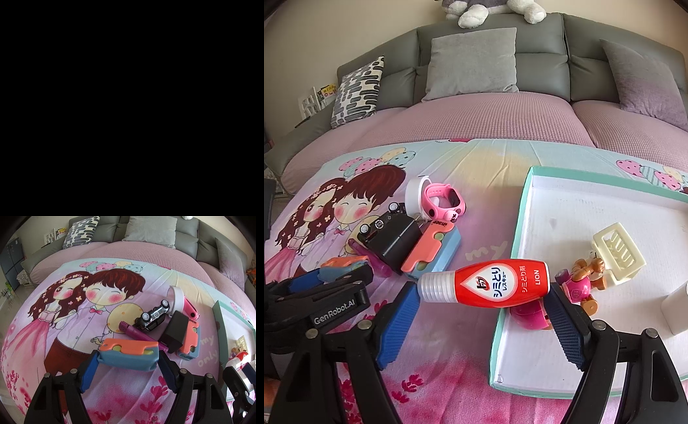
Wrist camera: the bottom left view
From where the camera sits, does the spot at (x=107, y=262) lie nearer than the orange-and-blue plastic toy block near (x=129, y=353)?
no
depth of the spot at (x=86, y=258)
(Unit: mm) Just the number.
357
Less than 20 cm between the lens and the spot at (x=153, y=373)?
yes
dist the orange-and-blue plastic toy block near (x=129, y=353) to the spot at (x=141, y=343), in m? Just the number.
0.022
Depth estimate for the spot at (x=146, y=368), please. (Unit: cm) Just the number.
9.5
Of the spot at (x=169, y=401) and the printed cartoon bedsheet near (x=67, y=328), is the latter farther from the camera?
yes
